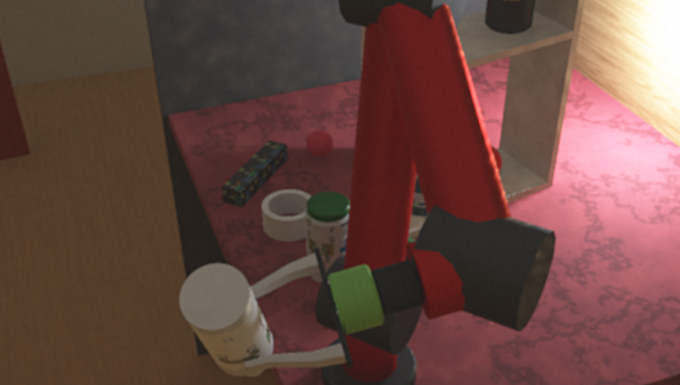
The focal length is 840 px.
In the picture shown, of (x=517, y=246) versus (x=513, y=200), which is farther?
(x=513, y=200)

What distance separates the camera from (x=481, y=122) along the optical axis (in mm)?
913

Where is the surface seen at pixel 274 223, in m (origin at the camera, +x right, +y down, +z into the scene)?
(-0.119, 0.056, 1.531)

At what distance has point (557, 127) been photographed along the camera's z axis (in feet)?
5.259

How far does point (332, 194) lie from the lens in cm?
141.1

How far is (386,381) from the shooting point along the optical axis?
1221 millimetres

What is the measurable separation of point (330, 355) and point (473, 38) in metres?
0.804

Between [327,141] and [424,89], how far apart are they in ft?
2.802

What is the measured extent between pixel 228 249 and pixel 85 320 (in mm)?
1203

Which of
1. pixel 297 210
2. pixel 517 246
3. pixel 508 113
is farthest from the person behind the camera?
pixel 508 113

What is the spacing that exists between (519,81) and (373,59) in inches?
28.94

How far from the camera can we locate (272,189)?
168.7 cm

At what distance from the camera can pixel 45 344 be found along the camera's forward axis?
2.460 m

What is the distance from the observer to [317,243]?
1.397m

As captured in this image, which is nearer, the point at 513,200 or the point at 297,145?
the point at 513,200

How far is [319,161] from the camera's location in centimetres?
176.9

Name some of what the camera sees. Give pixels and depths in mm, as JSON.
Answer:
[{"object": "ball", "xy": [319, 143], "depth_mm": 1746}, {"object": "jar", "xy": [327, 226], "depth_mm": 1371}, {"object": "bottle", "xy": [225, 317], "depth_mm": 767}]

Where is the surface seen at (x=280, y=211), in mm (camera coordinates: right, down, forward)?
(-114, 37, 1611)
